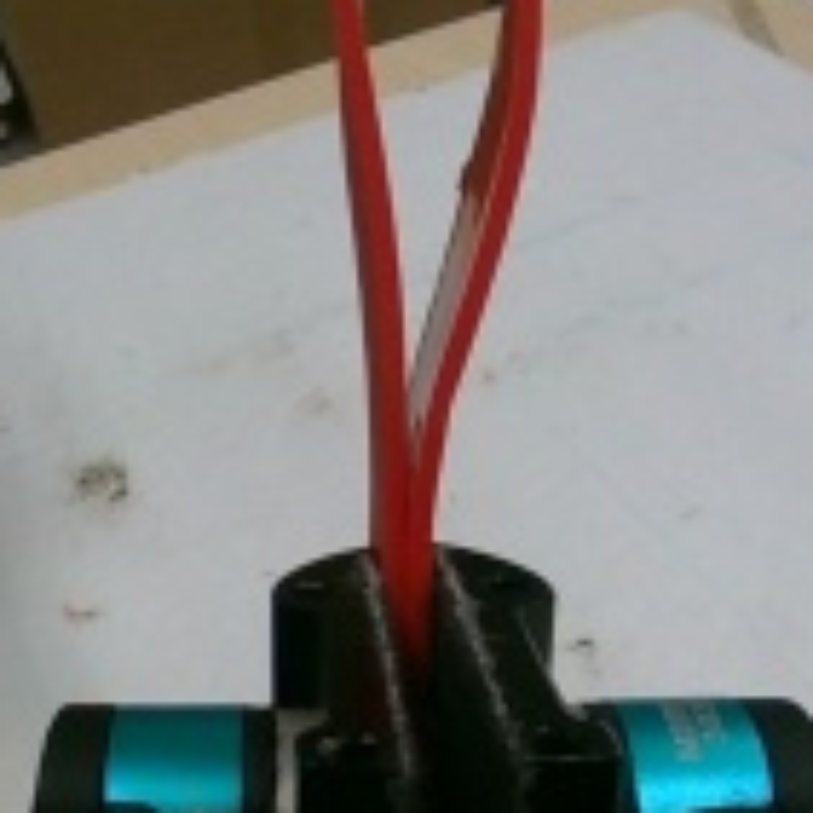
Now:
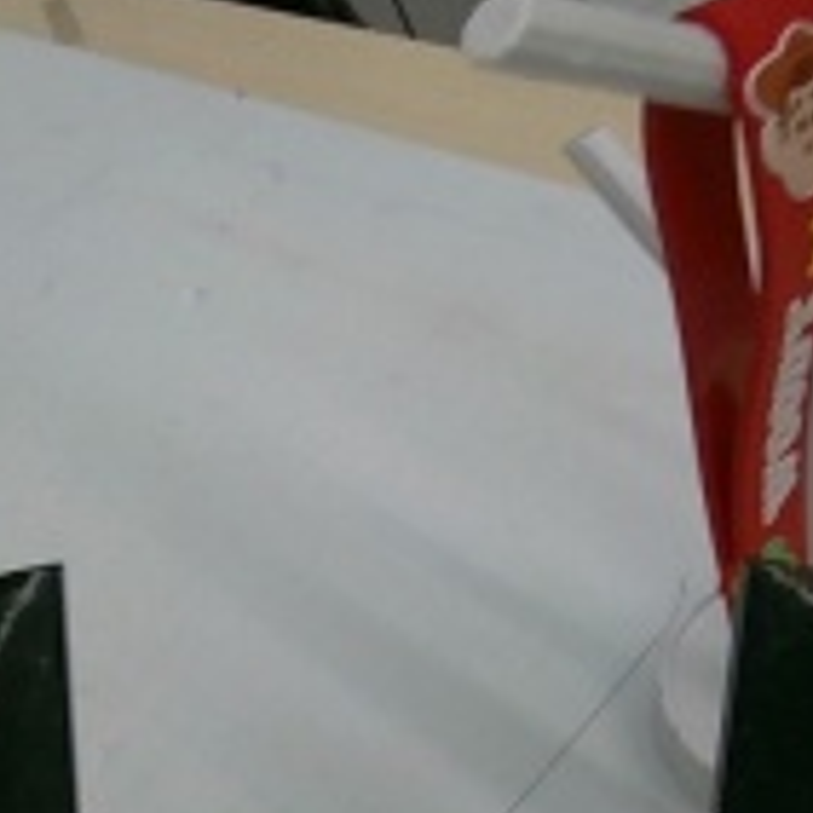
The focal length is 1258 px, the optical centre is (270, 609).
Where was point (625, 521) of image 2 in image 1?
out of view
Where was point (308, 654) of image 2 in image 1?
out of view
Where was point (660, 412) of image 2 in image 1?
out of view
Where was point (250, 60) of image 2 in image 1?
out of view
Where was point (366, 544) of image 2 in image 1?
out of view
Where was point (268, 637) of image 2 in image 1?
out of view
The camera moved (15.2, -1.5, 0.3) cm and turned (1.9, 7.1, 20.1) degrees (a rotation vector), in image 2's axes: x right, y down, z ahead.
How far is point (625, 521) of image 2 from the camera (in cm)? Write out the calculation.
Match in image 1: out of view, so can't triangulate
Depth ≈ 28.3 cm
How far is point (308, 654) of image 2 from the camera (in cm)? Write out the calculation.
Match in image 1: out of view, so can't triangulate
Depth ≈ 28.4 cm
